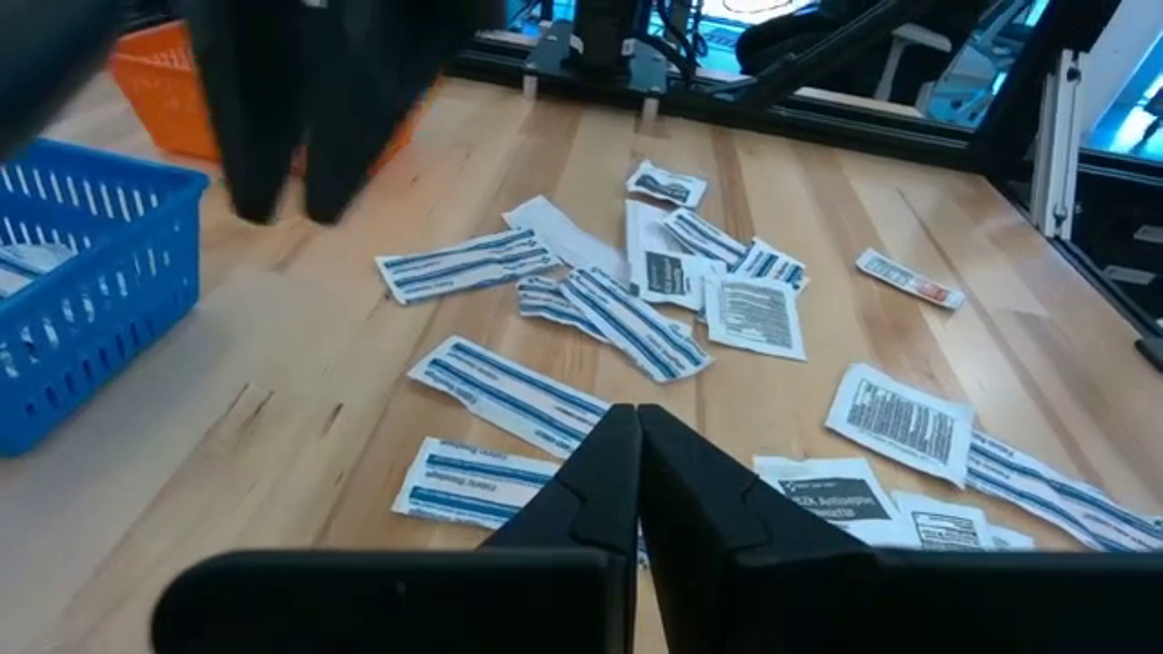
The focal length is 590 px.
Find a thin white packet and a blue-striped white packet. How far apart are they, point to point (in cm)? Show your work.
Thin white packet: at (914, 427), depth: about 25.1 cm
Blue-striped white packet: at (491, 260), depth: about 30.6 cm
Gap across the image: about 20.6 cm
Depth gap = 30.6 - 25.1 = 5.5 cm
Distance = sqrt(gap across the image^2 + depth gap^2) = sqrt(20.6^2 + 5.5^2) = 21.3 cm
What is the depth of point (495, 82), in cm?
52.6
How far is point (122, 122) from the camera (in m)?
0.370
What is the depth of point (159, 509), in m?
0.179
